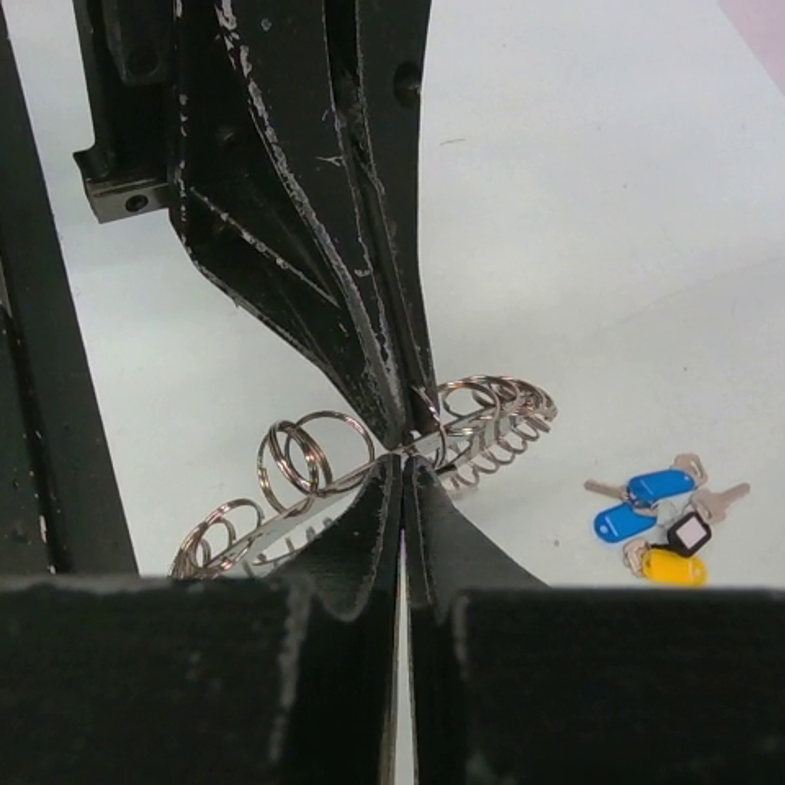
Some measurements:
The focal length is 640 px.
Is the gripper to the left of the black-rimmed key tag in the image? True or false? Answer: true
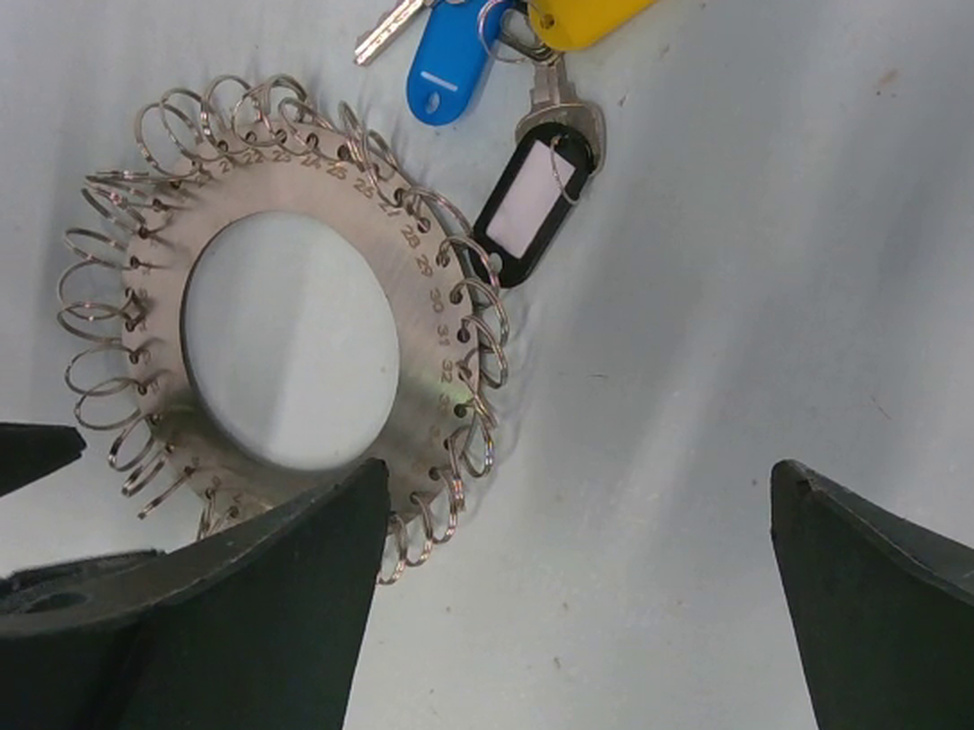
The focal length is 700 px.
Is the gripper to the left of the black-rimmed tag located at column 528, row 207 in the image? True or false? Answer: false
